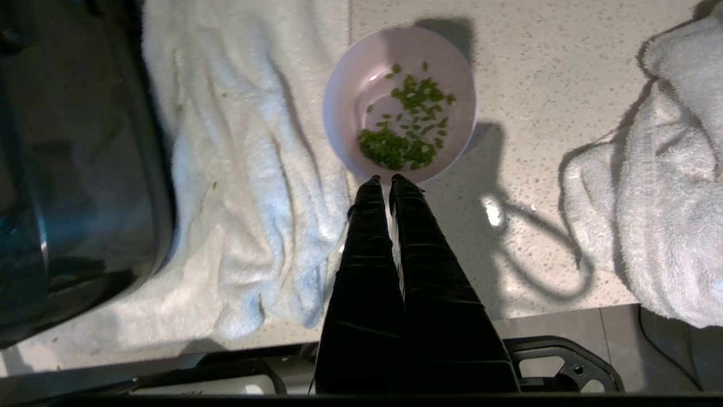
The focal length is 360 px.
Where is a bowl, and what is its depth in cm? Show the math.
Pixel: (408, 48)
Edge pixels: (323, 105), (476, 105)
Apparent size = 476 − 323 = 153 px
Physical size ≈ 11.7 cm
Distance from the camera = focal length × physical size ÷ apparent size = 360 × 11.7 ÷ 153 = 27.5 cm
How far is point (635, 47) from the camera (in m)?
0.25
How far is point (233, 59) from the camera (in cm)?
30.1
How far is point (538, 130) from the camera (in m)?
0.28
